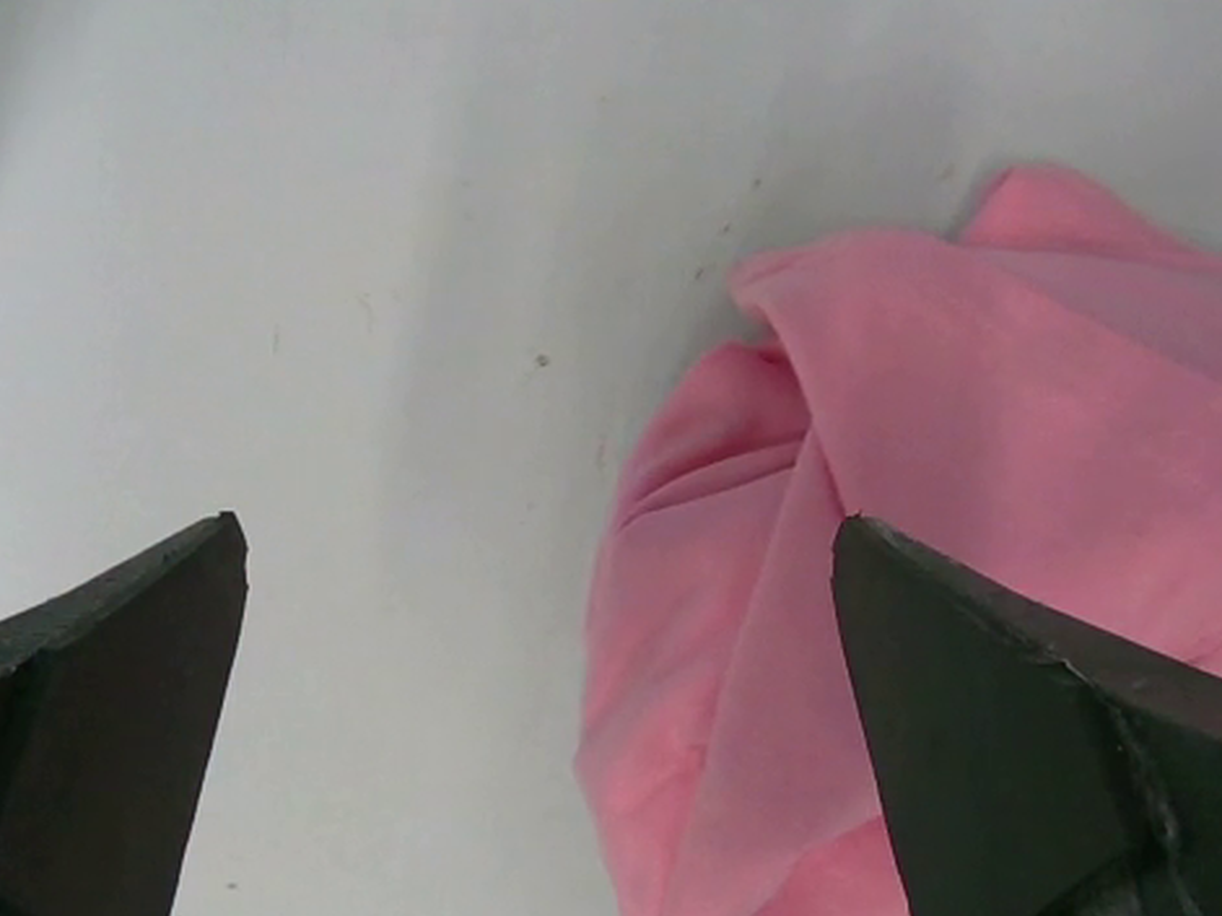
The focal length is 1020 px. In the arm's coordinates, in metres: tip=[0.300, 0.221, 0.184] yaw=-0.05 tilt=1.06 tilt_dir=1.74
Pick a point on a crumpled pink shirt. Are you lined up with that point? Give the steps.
Crumpled pink shirt: pixel (1002, 447)
Spot straight below the gripper: (702, 546)
Gap right in the image ≈ 0.067 m
Gap up in the image ≈ 0.019 m
Image right, in the arm's axes = (cos(yaw), sin(yaw)) = (cos(-0.05), sin(-0.05)) = (0.999, -0.050)
Image up, in the arm's axes = (-sin(yaw), cos(yaw)) = (0.050, 0.999)
Move = gap right × image right + gap up × image up = 0.067 × (0.999, -0.050) + 0.019 × (0.050, 0.999) = (0.068, 0.016) m
Goal = tip + move = (0.300, 0.221) + (0.068, 0.016) = (0.368, 0.237) m
Length of the move = √(0.068² + 0.016²) = 0.070 m
Lined up (within 0.02 m)? 0.070 ≥ 0.02, so no
